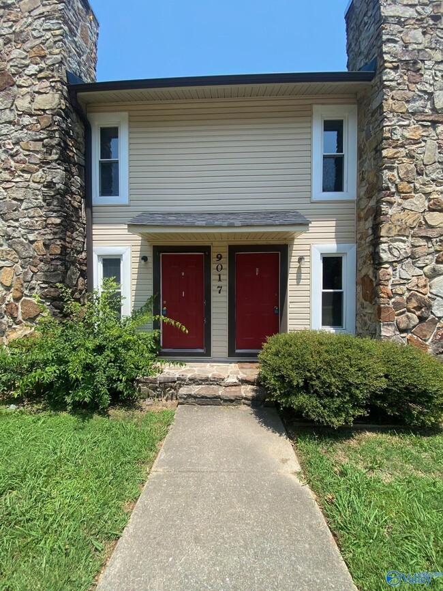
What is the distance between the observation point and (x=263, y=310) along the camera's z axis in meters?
5.73

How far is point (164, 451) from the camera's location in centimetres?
299

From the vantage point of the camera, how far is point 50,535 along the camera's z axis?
1.94 m

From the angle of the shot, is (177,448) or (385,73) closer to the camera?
(177,448)

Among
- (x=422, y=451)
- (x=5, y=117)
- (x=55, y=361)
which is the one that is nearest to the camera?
(x=422, y=451)

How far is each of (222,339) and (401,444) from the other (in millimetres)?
3402

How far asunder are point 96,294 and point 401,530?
15.6 feet

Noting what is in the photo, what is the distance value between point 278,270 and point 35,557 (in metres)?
5.12

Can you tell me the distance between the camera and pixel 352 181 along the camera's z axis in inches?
213

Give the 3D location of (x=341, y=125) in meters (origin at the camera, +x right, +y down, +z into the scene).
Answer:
(2.42, -3.44, 5.47)

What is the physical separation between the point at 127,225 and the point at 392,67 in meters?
5.24

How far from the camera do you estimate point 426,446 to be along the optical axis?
10.1 ft

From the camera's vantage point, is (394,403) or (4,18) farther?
(4,18)

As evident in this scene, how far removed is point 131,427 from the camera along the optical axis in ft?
11.1

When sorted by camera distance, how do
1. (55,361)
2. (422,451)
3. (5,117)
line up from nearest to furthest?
1. (422,451)
2. (55,361)
3. (5,117)

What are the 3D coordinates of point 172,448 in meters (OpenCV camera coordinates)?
(-0.55, 1.72, 3.04)

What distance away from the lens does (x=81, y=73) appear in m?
5.51

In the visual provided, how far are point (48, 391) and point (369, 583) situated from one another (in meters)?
4.34

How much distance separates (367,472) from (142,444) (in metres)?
2.34

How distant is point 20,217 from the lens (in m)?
4.91

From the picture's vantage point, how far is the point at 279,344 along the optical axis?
12.6ft

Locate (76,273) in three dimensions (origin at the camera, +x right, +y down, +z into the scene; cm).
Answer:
(-285, -44, 533)
